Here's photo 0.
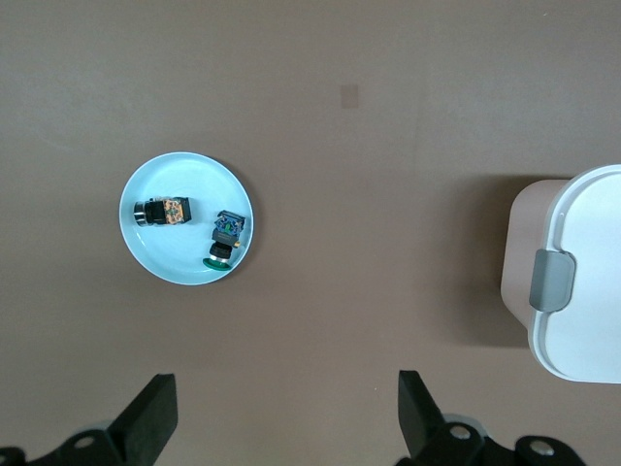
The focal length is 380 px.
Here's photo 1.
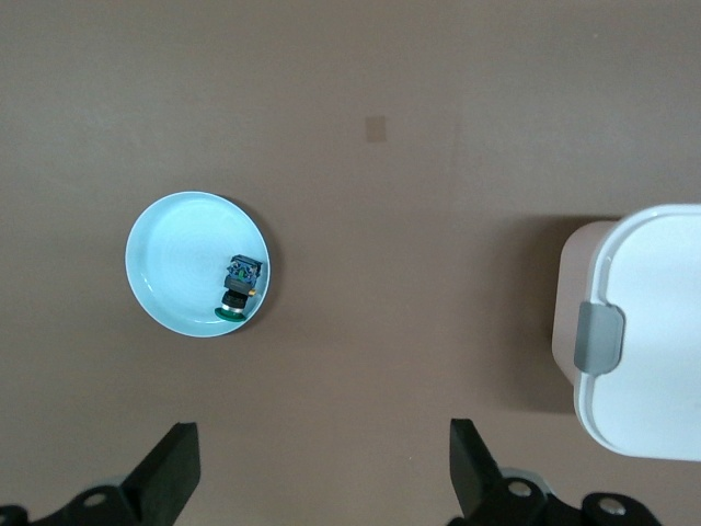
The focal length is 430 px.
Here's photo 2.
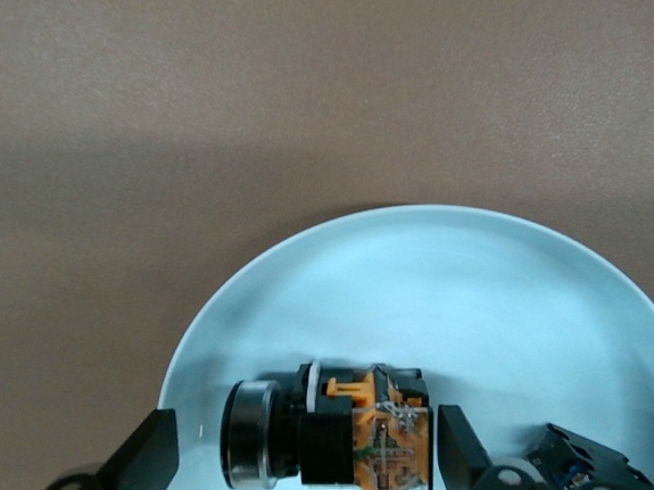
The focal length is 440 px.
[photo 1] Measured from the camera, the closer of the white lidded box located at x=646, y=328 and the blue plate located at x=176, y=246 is the white lidded box.
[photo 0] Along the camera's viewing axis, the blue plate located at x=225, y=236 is 0.506 metres out.
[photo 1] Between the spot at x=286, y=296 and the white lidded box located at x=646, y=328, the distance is 0.385 metres.
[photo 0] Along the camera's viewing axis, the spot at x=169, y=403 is 0.144 metres out.
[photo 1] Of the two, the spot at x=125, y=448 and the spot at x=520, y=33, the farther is the spot at x=125, y=448.
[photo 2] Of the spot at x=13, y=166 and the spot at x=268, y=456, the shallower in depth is the spot at x=268, y=456.
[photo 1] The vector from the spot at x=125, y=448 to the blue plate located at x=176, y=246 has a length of 0.304 metres.
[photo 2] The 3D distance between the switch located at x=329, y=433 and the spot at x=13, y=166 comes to 0.146 metres.
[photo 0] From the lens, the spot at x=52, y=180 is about 0.525 metres away.
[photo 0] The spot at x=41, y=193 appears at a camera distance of 0.530 metres.
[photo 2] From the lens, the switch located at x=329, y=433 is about 0.134 metres away.
